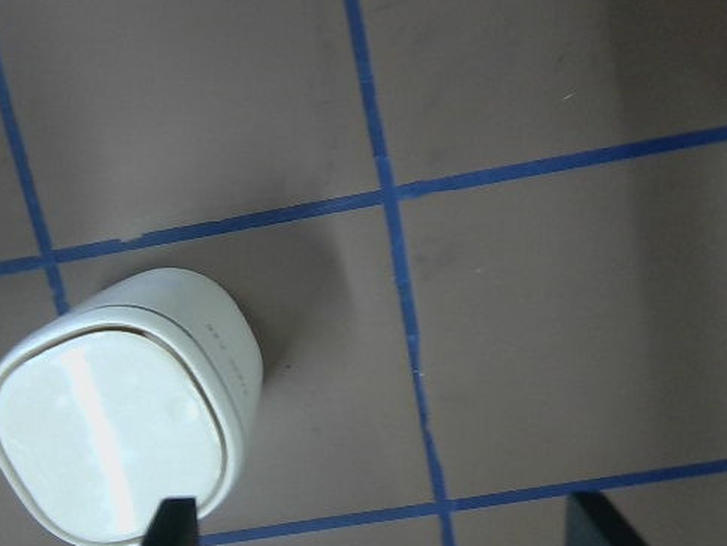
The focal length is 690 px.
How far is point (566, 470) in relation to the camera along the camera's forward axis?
0.52 metres

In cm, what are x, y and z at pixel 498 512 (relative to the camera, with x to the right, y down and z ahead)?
(10.2, 18.0, 52.8)

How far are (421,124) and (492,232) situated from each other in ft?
0.29

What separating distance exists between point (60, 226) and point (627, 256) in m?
0.39

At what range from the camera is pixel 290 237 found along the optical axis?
476 mm

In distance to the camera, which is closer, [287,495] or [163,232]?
[163,232]

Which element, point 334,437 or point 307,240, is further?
point 334,437

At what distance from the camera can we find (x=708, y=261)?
1.577ft

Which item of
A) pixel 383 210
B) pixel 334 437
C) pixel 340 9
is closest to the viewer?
pixel 340 9

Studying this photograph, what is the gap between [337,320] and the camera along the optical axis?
49.1 cm

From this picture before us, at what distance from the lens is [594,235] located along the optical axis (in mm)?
476

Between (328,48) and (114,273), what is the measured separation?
8.45 inches

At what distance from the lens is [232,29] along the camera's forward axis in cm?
44.2

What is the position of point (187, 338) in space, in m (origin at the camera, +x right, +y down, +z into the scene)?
(-0.093, 0.035, 0.362)

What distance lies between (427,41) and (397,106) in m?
0.04

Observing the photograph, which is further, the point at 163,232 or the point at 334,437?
the point at 334,437

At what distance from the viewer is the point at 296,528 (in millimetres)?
532

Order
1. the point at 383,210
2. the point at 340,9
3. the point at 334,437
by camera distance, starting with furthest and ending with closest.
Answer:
the point at 334,437 → the point at 383,210 → the point at 340,9

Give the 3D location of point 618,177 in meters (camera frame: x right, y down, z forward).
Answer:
(0.169, -0.064, 0.467)

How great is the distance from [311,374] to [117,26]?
0.890 ft

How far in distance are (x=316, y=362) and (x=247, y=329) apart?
0.205 ft

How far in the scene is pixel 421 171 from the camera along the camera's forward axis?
0.47 m

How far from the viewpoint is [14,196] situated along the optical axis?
1.532 feet
